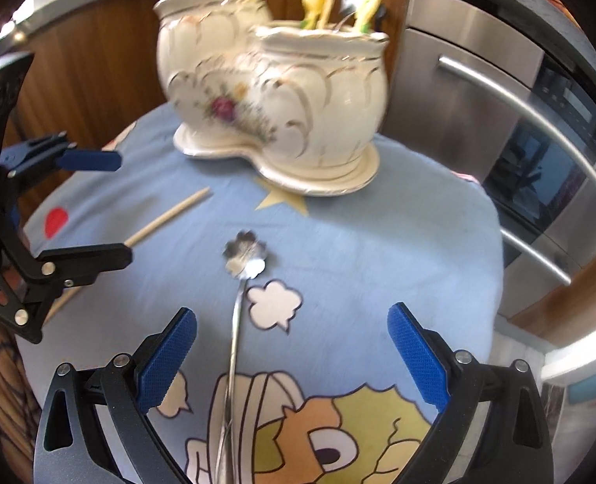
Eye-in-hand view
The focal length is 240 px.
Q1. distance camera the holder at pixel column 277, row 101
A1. About 10.9 centimeters.

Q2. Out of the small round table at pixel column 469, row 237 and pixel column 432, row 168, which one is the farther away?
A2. Pixel column 432, row 168.

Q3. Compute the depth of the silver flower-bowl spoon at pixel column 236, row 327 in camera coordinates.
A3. About 12.0 centimeters.

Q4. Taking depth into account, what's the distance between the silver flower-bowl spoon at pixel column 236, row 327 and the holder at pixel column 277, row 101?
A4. About 12.1 centimeters.

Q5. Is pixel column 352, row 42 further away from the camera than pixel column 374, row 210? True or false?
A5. False.

